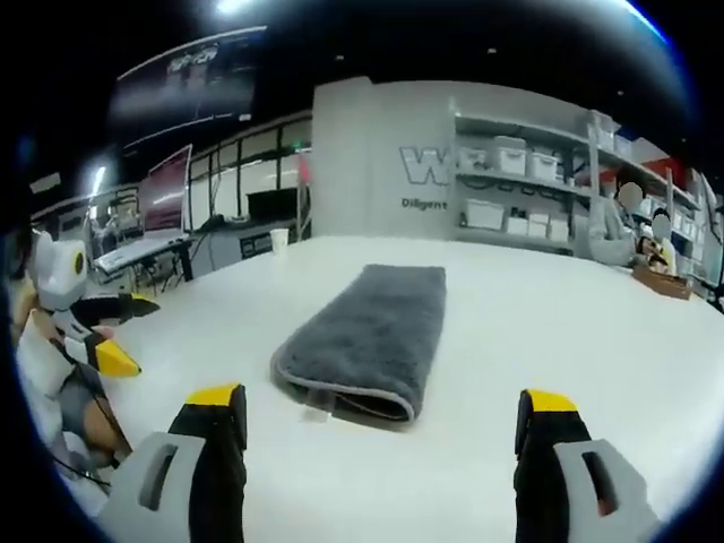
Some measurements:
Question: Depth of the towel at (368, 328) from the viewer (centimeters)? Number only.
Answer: 29.0

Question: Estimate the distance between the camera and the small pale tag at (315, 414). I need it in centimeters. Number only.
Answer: 19.0

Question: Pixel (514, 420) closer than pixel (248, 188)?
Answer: yes

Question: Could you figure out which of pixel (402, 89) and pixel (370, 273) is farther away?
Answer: pixel (402, 89)

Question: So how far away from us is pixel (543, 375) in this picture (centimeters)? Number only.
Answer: 22.0

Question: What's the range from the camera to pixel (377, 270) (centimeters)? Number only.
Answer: 50.4

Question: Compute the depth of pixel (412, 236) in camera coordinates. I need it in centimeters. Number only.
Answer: 278.1

